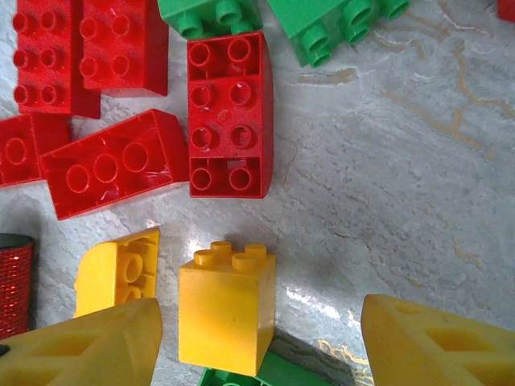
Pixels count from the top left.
In a top-bottom mirrored copy of this photo, which side shows the long yellow lego at column 117, row 271, left or right?
1. left
2. right
Answer: 1. left
Suppose a detector swapped the horizontal pixel positions of the long yellow lego at column 117, row 271 and the green brick at column 197, row 19, with x growing rightward. Would the x-value it gives the long yellow lego at column 117, row 271 be too large or too small?
1. too small
2. too large
Answer: 2. too large
If this photo were rotated 180 degrees, which would then sit nearer the bottom edge, the long yellow lego at column 117, row 271 or the green brick at column 197, row 19?
1. the green brick
2. the long yellow lego
Answer: 1. the green brick
